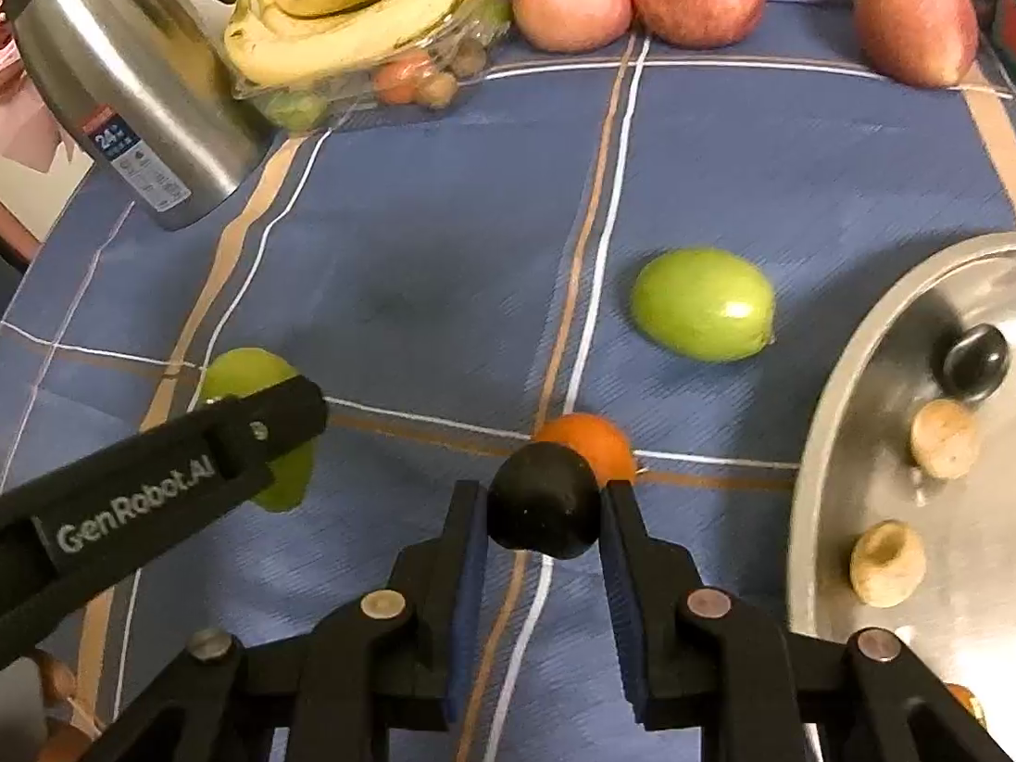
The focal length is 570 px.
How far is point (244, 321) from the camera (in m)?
0.28
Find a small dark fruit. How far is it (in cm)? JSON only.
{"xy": [544, 511], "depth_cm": 11.6}
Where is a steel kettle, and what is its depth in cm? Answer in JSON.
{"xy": [122, 57], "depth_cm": 24.5}
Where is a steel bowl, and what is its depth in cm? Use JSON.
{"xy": [834, 456], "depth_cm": 14.5}
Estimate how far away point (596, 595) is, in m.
0.17
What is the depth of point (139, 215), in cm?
38.6
